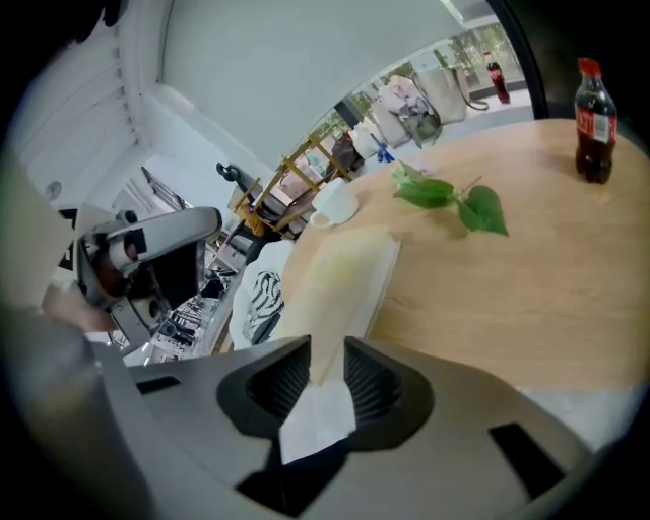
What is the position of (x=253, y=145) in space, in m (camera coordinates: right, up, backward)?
(-0.693, 1.070, -1.142)

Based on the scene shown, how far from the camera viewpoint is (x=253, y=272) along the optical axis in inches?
42.03

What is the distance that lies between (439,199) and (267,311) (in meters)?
0.97

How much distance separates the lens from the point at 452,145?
10.07 inches

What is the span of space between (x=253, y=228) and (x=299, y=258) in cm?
97.6

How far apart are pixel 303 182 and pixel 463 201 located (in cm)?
117.5

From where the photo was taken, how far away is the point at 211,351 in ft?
5.17

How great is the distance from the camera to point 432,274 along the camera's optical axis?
0.17 metres

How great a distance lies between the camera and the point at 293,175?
1.10 meters

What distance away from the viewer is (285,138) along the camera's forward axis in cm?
100.5

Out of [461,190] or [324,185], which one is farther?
[324,185]

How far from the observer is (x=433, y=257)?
17.8 centimetres

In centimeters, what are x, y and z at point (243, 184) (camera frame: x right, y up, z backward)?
(-81.2, 73.4, -126.9)

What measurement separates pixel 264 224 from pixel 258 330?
2.830ft

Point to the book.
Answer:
[346, 274]

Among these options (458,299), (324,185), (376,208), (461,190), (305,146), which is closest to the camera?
(458,299)

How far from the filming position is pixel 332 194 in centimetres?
33.3

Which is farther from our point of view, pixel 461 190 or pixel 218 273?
pixel 218 273
